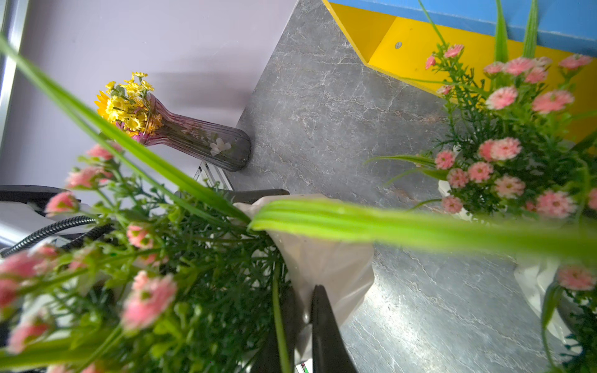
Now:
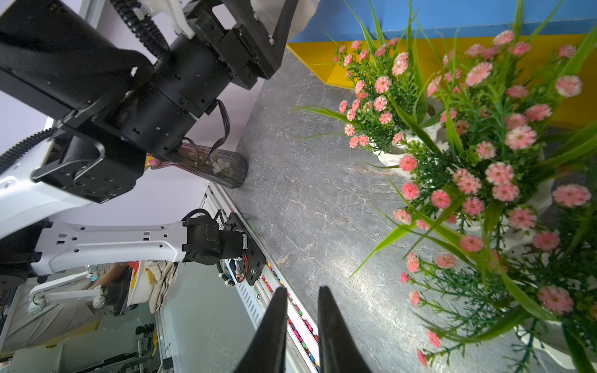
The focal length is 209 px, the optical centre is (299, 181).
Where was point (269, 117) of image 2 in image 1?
[282, 91]
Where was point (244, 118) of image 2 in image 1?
[251, 84]
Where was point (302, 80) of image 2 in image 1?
[331, 51]
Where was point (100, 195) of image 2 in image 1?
moved
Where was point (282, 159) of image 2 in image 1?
[296, 152]
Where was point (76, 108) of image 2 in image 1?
moved
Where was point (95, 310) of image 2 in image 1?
hidden
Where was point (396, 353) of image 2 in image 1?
out of view
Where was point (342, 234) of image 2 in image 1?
hidden
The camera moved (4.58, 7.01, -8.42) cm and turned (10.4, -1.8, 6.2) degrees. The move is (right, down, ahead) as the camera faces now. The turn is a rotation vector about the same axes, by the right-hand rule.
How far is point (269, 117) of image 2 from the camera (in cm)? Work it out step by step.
Match in image 1: (282, 91)
Lens distortion: small, but non-square pixels can throw off triangulation
Estimated depth ≈ 57.5 cm
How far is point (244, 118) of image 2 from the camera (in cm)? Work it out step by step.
Match in image 1: (251, 84)
Lens distortion: small, but non-square pixels can throw off triangulation
Estimated depth ≈ 66.8 cm
